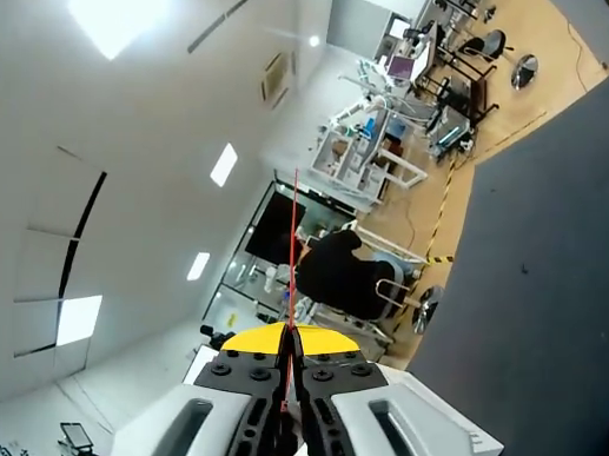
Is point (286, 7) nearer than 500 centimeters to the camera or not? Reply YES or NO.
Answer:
YES
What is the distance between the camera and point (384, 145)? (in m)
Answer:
4.344 meters
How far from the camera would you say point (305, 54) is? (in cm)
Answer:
392.8 centimeters
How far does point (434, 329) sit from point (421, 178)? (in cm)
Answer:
280.2 centimeters
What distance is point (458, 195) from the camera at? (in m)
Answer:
1.822 meters
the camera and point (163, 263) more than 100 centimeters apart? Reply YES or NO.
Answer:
YES
